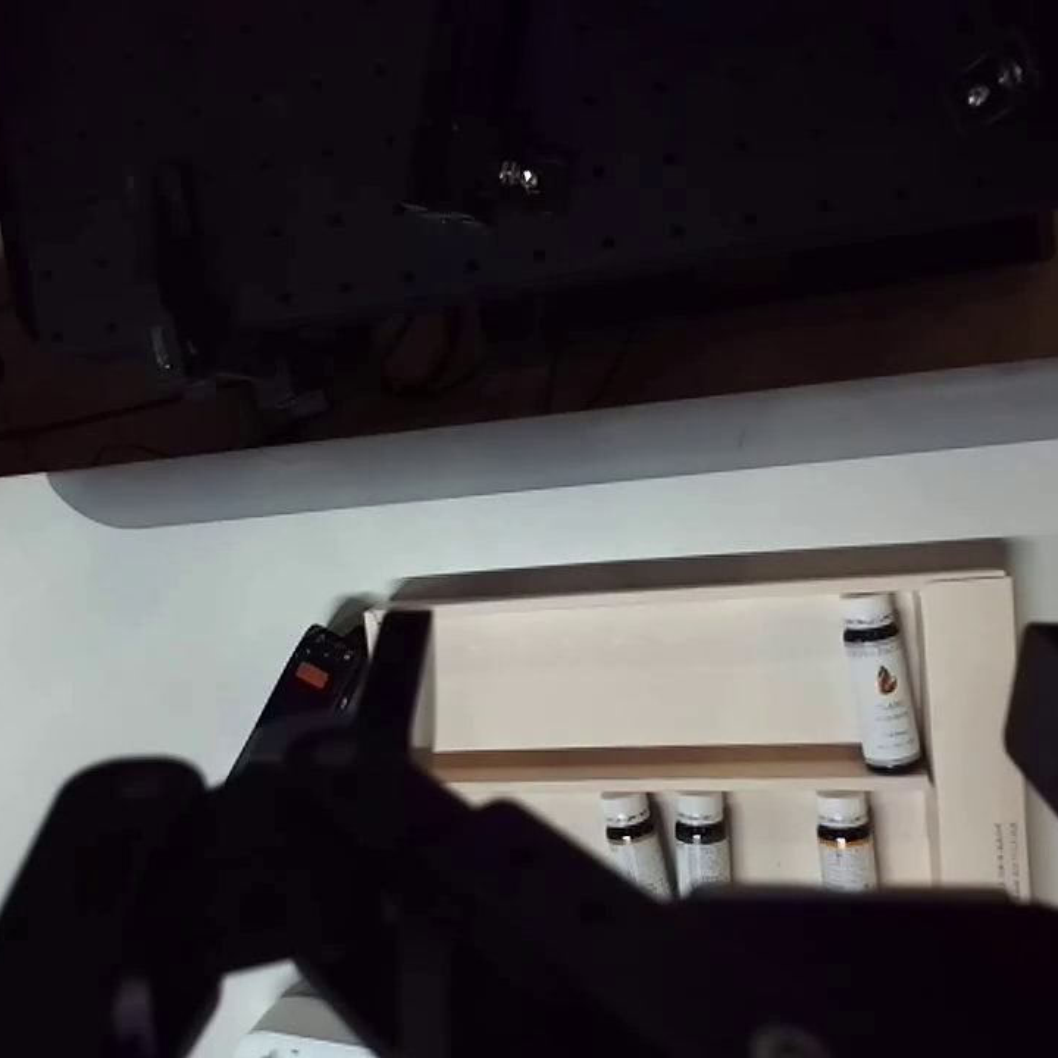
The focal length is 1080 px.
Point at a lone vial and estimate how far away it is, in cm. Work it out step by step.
Pixel: (883, 691)
Opposite edges: (865, 593), (895, 771)
Span in pixels = √((895 - 865)² + (771 - 593)²) = 181 px
Real span ≈ 7.8 cm
Distance = focal length × real span / span in pixels = 1080 × 7.8 / 181 = 46.5 cm
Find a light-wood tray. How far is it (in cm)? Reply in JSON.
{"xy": [639, 676], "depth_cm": 51.0}
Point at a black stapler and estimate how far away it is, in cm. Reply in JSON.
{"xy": [301, 691], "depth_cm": 52.0}
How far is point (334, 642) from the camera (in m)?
0.529
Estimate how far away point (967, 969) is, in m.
0.088
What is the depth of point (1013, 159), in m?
0.443
